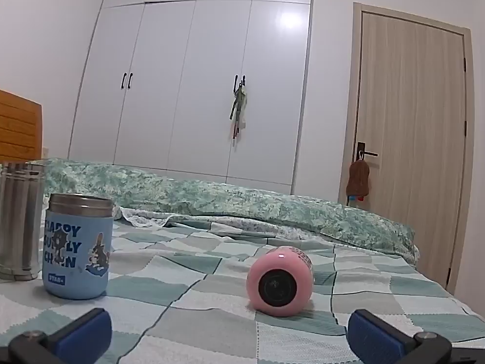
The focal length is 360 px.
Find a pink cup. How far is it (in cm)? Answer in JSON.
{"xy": [280, 282], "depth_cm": 41.0}
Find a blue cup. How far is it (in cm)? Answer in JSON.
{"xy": [79, 222], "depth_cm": 35.5}
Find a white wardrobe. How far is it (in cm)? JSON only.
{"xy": [188, 26], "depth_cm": 235.4}
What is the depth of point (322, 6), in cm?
217.8
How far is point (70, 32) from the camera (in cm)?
224.3
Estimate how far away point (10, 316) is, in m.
0.266
